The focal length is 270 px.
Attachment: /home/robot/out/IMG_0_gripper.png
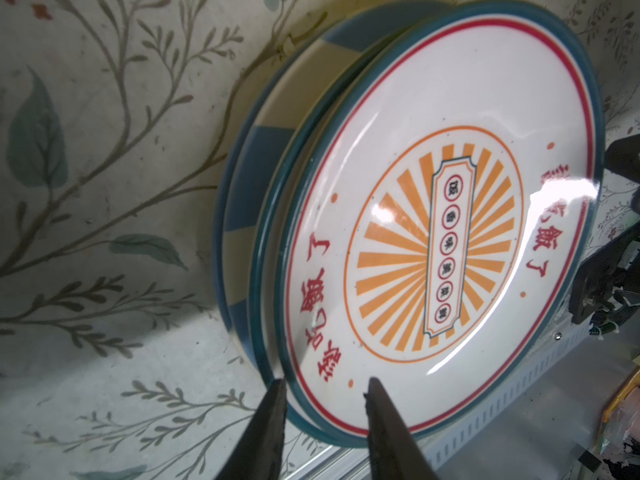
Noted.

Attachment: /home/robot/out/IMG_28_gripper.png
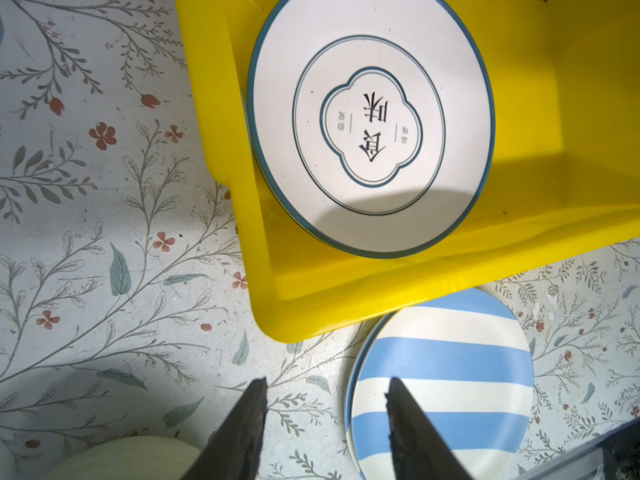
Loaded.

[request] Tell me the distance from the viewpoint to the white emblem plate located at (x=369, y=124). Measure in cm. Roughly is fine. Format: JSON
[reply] {"value_cm": 22}
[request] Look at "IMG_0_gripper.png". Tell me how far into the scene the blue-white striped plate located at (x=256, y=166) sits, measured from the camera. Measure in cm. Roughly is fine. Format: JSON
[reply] {"value_cm": 10}
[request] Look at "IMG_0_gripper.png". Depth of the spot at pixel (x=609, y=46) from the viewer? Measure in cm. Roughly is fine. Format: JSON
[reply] {"value_cm": 20}
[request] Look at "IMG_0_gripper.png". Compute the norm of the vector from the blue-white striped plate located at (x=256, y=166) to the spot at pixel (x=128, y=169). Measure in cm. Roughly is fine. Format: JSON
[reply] {"value_cm": 5}
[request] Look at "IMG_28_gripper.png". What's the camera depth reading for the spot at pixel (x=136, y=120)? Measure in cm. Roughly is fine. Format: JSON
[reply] {"value_cm": 20}
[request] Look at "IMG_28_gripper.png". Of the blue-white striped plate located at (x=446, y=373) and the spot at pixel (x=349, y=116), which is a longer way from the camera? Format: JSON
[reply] {"value": "blue-white striped plate located at (x=446, y=373)"}
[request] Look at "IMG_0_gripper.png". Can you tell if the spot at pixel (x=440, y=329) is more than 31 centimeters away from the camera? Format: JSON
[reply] {"value": false}
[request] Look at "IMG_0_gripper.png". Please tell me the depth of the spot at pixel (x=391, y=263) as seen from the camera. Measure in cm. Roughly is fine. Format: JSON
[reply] {"value_cm": 13}
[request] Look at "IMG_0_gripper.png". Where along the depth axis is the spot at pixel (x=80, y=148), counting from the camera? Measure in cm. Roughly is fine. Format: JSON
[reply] {"value_cm": 9}
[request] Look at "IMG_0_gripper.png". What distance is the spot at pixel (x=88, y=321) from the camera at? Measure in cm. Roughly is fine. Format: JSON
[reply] {"value_cm": 10}
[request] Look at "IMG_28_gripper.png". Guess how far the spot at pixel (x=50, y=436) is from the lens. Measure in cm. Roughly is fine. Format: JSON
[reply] {"value_cm": 19}
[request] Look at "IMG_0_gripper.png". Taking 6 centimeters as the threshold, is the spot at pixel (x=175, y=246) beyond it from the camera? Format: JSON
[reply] {"value": true}
